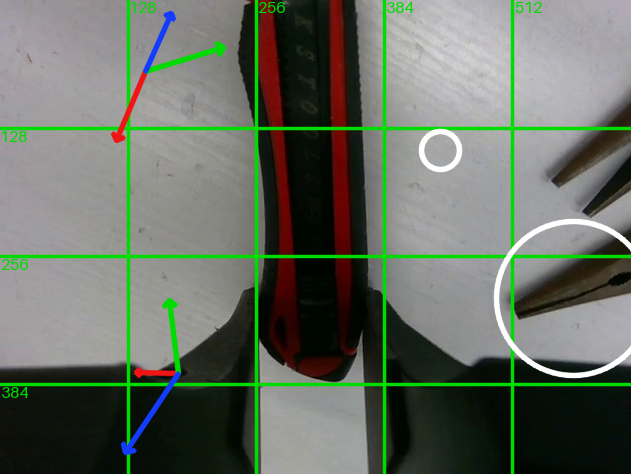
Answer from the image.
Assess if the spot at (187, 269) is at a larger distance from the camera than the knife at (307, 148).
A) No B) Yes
B)
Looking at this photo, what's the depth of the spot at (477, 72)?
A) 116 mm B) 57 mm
A)
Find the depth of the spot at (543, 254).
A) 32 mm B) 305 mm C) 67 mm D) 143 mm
D)
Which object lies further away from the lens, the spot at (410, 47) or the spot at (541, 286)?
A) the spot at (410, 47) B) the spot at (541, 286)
B)
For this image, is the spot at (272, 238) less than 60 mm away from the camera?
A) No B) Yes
A)
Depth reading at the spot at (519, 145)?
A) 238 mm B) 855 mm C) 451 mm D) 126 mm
D)
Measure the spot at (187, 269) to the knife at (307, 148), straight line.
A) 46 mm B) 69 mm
B)
